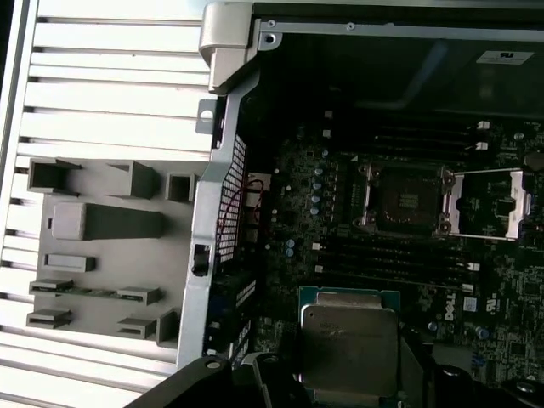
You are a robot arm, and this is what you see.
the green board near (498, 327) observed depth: 310 mm
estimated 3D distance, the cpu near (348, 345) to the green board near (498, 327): 253 mm
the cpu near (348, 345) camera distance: 139 mm
